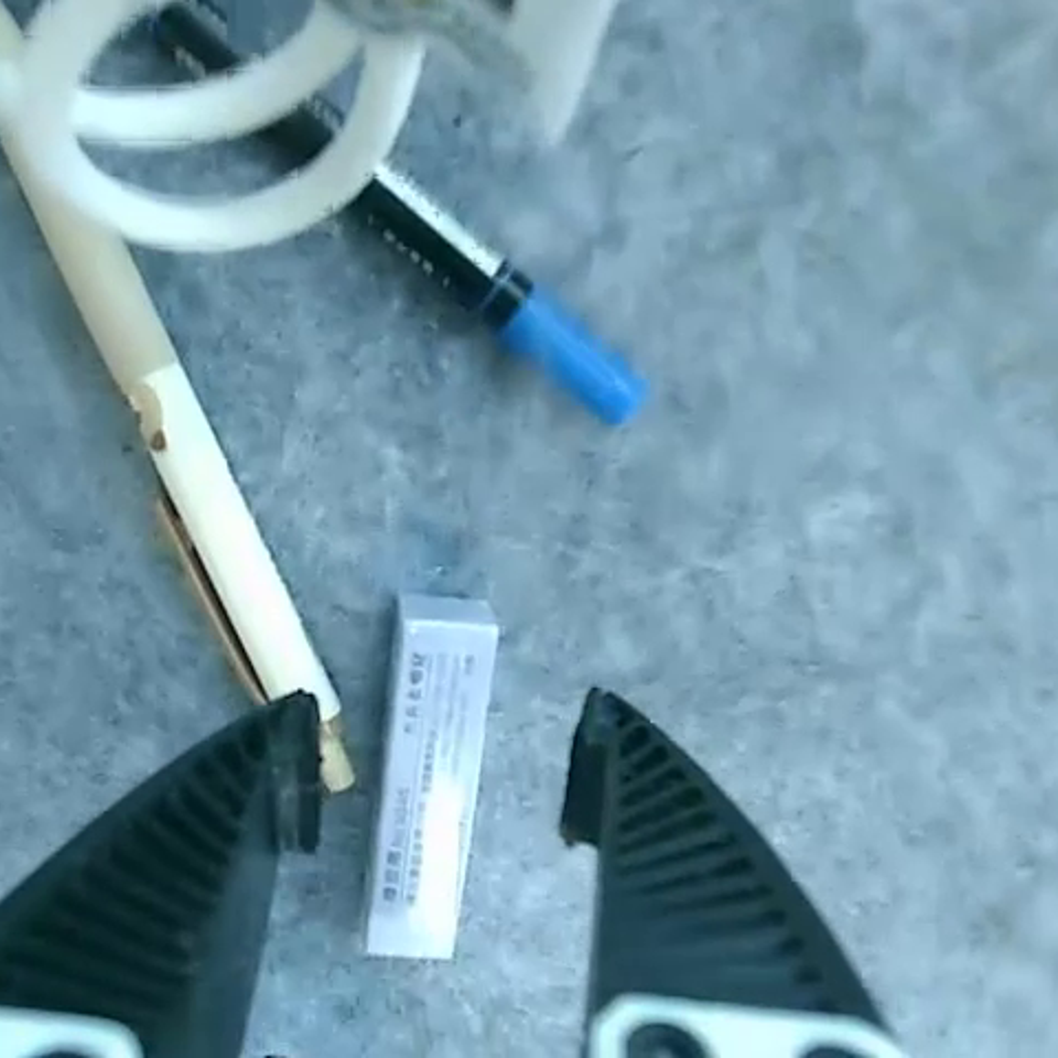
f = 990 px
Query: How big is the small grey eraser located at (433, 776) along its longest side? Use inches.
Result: Somewhere around 2.6 in.
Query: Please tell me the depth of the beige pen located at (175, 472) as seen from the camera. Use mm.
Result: It's about 163 mm away.
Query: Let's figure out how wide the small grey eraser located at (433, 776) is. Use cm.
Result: Just about 1.7 cm.
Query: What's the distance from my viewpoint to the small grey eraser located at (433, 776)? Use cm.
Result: 16.8 cm or so.
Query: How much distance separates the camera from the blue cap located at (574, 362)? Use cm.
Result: Around 16.2 cm.
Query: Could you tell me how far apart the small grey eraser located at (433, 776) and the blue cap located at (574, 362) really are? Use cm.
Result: Roughly 7.3 cm in a straight line.
